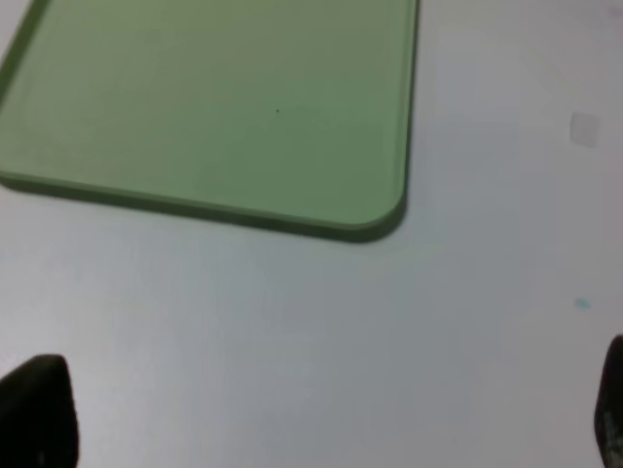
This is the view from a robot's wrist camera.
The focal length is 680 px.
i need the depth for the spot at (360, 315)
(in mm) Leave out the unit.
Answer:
384
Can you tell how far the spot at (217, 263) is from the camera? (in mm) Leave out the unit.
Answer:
393
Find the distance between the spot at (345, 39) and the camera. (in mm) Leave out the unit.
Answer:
487
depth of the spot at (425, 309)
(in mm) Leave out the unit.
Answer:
390
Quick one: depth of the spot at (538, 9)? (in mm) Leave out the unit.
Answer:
529
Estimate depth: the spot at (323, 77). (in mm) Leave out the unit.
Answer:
466
